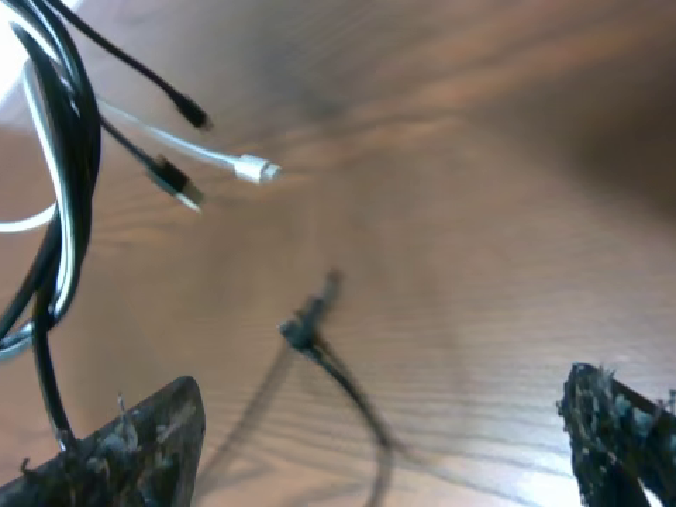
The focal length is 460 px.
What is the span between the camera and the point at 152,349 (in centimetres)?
41.2

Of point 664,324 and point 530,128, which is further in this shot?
point 530,128

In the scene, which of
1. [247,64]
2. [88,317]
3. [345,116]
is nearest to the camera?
[345,116]

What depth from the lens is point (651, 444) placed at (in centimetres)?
6.3

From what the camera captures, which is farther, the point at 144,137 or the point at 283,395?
the point at 144,137

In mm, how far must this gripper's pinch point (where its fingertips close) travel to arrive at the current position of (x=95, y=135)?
116

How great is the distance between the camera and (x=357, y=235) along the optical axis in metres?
0.261

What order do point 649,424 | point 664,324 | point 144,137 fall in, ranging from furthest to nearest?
point 144,137 > point 664,324 > point 649,424

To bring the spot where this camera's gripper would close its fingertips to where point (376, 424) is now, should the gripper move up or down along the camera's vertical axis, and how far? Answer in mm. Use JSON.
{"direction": "down", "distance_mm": 57}

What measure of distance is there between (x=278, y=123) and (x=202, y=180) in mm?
95

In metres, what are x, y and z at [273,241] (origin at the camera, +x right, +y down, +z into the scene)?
(-0.042, -0.008, 0.310)

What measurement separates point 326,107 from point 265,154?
61 mm

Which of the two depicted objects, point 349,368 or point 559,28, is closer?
point 559,28

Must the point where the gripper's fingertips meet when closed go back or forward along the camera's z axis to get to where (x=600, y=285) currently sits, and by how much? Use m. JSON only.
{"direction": "forward", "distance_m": 0.079}

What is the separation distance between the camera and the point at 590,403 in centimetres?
8.0

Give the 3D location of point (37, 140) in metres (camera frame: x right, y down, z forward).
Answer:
(-0.419, -0.159, 0.667)

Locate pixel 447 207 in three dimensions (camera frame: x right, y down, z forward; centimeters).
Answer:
(5.4, -2.3, 22.3)

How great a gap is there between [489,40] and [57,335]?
0.580 meters

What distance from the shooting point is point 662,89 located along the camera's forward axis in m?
0.163

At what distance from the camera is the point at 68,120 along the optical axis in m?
0.136

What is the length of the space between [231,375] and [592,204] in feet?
0.850

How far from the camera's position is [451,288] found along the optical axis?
21.9 centimetres

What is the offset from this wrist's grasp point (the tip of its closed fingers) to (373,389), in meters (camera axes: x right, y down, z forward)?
(0.013, 0.039, 0.152)

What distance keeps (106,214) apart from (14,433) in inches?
15.15

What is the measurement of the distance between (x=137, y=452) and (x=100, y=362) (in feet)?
1.541

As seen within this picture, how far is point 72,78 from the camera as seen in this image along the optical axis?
0.136 m

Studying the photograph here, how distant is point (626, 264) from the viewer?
168 mm
